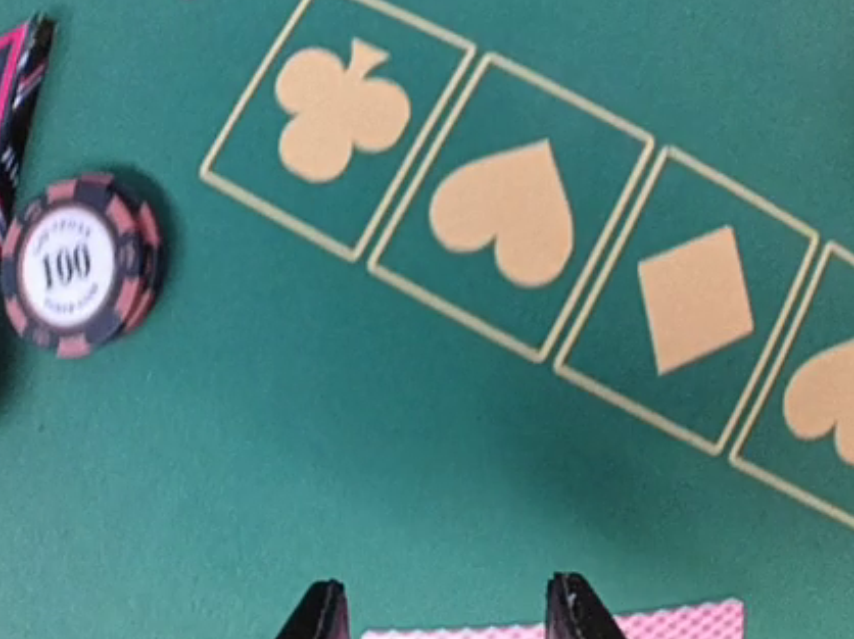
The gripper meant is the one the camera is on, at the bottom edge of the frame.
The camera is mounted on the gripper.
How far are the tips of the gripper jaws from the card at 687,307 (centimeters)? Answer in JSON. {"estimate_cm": 8.6}
